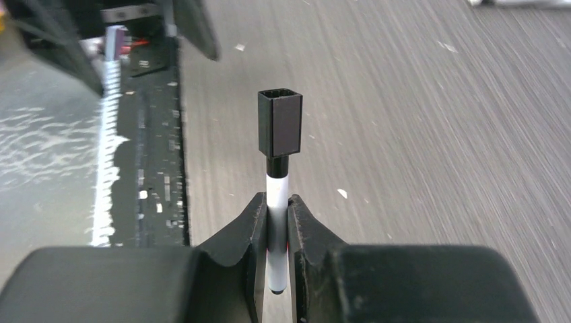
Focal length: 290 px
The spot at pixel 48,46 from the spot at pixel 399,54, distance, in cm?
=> approx 37.9cm
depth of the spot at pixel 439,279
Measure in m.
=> 0.031m, roughly.
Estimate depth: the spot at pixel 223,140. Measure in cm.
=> Around 39.7cm.
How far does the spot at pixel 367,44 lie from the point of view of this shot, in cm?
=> Its depth is about 40.6cm.
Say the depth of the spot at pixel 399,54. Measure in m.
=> Around 0.390m.
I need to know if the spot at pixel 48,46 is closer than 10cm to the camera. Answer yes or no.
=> no
